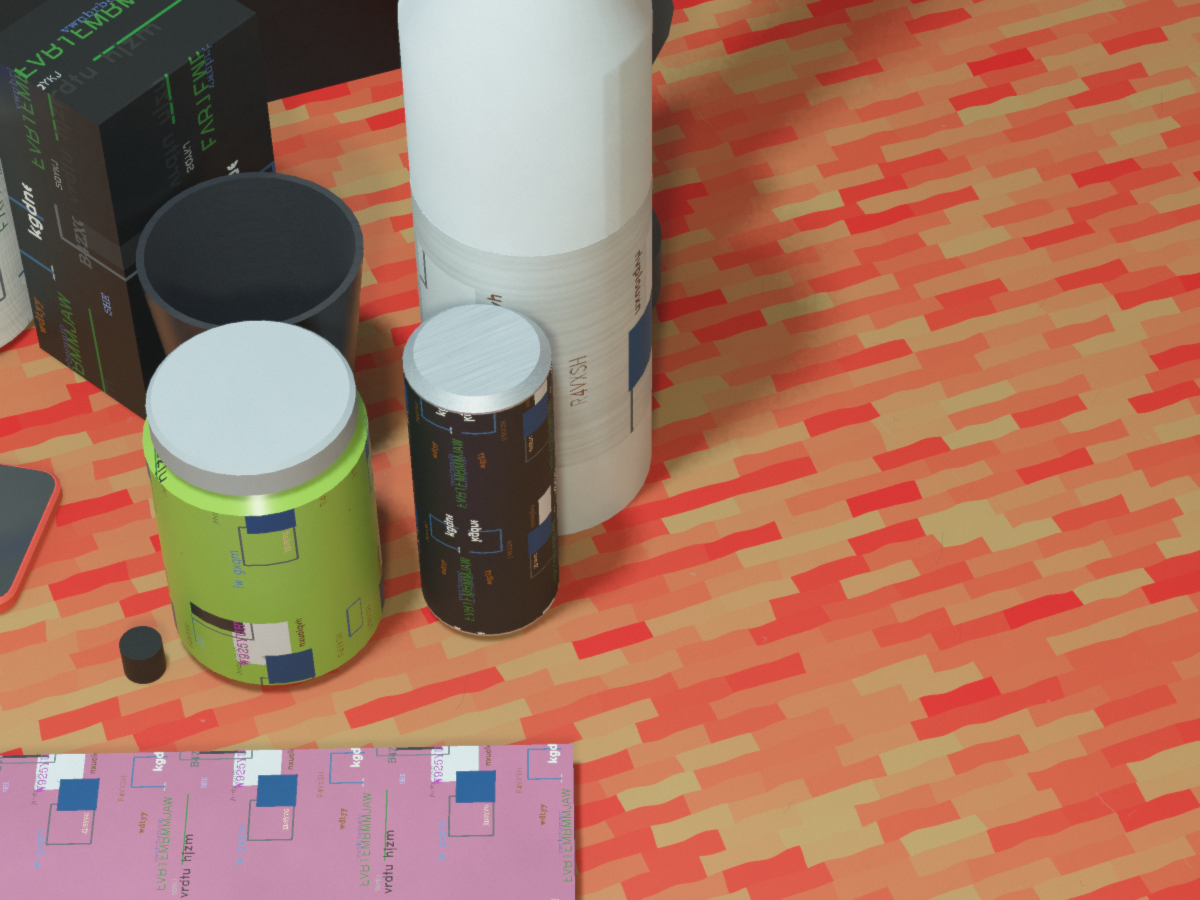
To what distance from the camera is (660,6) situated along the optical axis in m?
1.203

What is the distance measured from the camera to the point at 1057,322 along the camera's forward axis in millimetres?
1316

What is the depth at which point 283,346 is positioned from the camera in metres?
1.141

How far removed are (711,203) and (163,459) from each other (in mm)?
336

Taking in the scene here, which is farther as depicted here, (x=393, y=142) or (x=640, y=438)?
(x=393, y=142)

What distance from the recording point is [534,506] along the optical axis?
116.0 centimetres

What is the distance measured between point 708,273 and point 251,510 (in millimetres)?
295

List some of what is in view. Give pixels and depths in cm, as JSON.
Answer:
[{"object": "cap", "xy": [142, 654], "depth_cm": 118.7}, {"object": "box", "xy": [118, 157], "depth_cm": 117.9}]

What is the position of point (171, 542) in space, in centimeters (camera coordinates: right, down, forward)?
(-15.5, 3.3, 114.9)

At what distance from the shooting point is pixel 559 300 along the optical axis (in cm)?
114.4

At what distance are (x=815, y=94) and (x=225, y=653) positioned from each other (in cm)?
40.4

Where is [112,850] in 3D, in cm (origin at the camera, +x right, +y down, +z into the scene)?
(-17.4, 14.3, 113.1)

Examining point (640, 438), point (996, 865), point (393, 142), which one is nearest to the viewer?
point (996, 865)

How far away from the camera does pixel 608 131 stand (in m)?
1.095

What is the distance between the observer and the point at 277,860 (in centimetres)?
112.8

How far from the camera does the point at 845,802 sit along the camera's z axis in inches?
45.55

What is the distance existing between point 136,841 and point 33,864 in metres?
0.037

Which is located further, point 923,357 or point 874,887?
point 923,357
